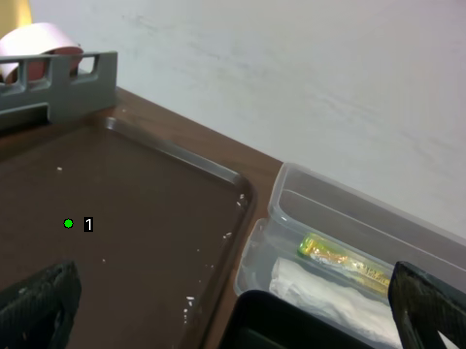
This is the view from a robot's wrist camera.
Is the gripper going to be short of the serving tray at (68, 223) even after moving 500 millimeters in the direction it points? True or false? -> false
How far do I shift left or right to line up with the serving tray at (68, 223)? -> Centering the tool tip on the serving tray at (68, 223) calls for a sideways translation of 162 millimeters left.
